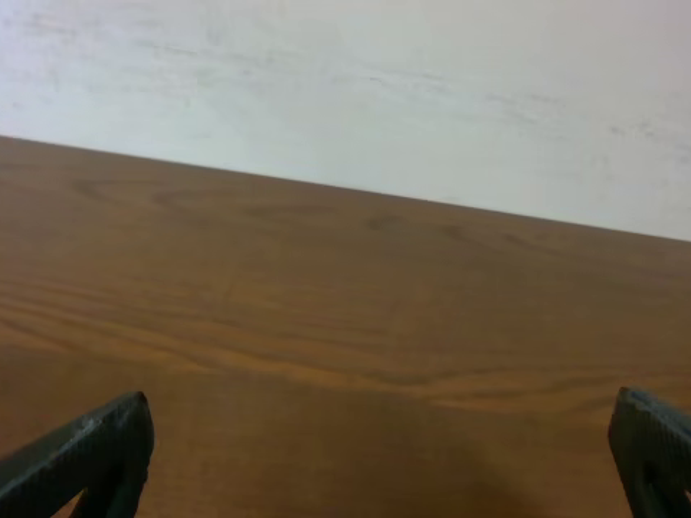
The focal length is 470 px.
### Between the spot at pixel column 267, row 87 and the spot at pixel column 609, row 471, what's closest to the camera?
The closer one is the spot at pixel column 609, row 471.

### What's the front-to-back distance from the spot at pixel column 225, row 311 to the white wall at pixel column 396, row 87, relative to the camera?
That's about 15.6 cm.

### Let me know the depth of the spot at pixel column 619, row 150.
The camera is 53.2 cm from the spot at pixel column 619, row 150.

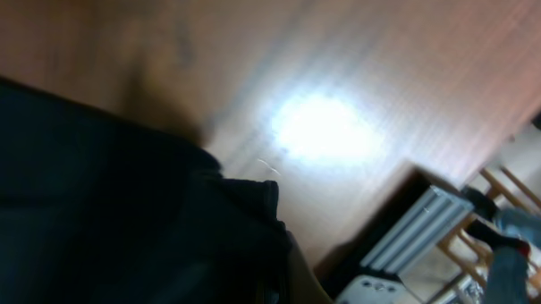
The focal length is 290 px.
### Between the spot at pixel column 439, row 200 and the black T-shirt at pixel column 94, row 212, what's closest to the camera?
The closer one is the black T-shirt at pixel column 94, row 212.

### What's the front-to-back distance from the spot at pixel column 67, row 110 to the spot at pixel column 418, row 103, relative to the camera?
That's about 4.8 cm.

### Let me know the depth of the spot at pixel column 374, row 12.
The camera is 17.1 cm from the spot at pixel column 374, row 12.

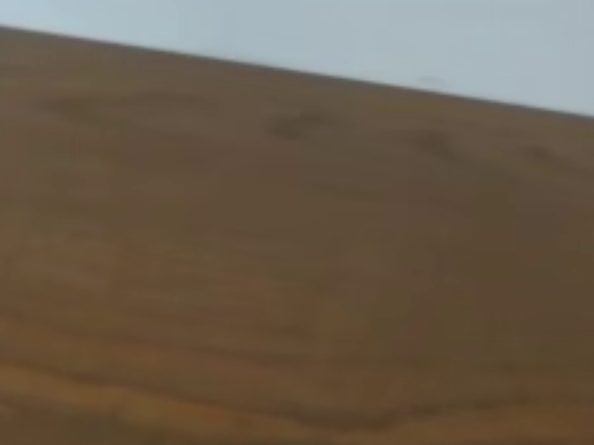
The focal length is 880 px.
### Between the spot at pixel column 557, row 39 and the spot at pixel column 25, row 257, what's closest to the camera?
The closer one is the spot at pixel column 25, row 257.

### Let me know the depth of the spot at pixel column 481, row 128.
The camera is 56.7 cm from the spot at pixel column 481, row 128.

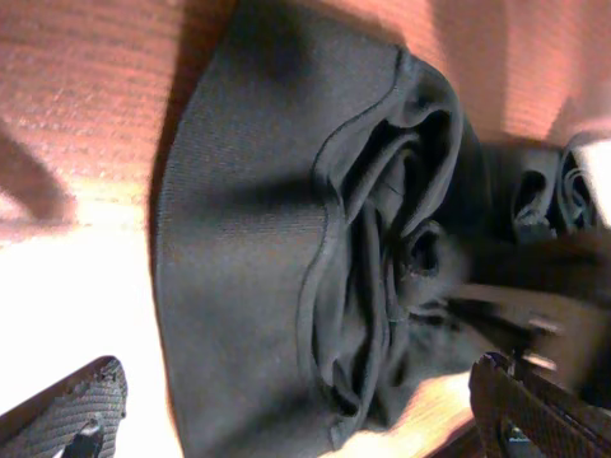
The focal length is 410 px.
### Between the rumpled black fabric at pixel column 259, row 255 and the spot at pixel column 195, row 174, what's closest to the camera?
The closer one is the spot at pixel column 195, row 174.

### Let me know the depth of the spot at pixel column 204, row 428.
The camera is 16.9 cm from the spot at pixel column 204, row 428.

